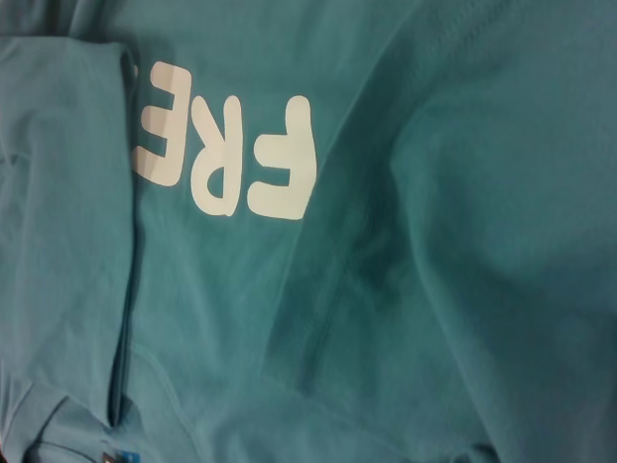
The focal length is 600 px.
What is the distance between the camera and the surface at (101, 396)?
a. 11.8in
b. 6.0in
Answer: a
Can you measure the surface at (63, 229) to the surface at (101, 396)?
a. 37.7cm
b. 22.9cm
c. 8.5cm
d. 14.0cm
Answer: c
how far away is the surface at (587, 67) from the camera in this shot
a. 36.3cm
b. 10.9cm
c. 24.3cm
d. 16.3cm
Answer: d
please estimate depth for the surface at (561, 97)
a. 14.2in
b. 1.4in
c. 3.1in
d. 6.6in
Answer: d
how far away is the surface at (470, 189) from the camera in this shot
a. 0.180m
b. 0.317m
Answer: a
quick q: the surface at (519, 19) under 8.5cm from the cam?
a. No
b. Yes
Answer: a
